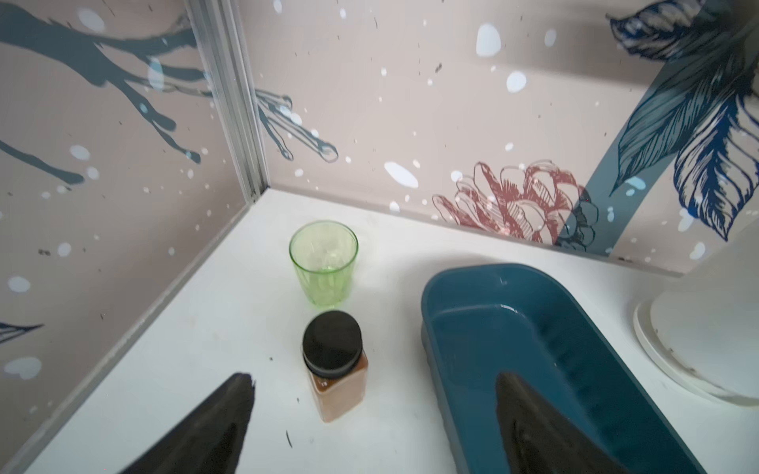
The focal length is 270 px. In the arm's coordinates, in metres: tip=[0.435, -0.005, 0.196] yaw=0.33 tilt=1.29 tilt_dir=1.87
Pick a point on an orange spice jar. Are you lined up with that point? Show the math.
Orange spice jar: at (336, 359)
Where the gripper would land if lowered vertically: (355, 471)
Error right in the image: about -0.019 m
Error up in the image: about 0.041 m
Image right, in the arm's axes = (cos(yaw), sin(yaw)) = (cos(0.33), sin(0.33)) = (0.946, 0.324)
Image up, in the arm's axes = (-sin(yaw), cos(yaw)) = (-0.324, 0.946)
Move = error right * image right + error up * image up = -0.019 * (0.946, 0.324) + 0.041 * (-0.324, 0.946) = (-0.031, 0.033) m
Goal = tip + move = (0.435, -0.005) + (-0.031, 0.033) = (0.404, 0.028) m
Length of the move = sqrt((-0.031)^2 + 0.033^2) = 0.045 m
Lined up (within 0.02 m)? 0.045 >= 0.02, so no
